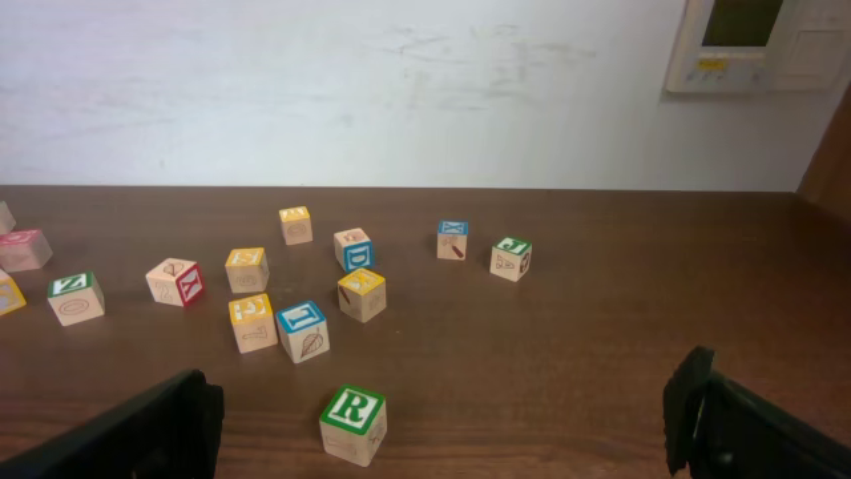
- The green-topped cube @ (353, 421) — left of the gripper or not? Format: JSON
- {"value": true}
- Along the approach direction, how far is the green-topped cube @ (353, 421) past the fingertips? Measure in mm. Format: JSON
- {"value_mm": 111}
